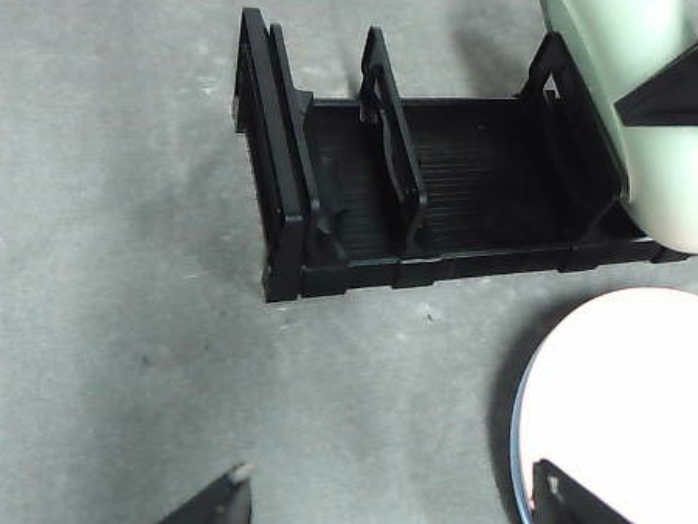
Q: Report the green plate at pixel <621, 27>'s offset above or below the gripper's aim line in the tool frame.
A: Up by 8.0cm.
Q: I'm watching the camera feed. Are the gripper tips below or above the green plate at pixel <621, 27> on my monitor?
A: Below.
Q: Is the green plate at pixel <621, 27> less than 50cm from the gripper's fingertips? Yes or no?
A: Yes.
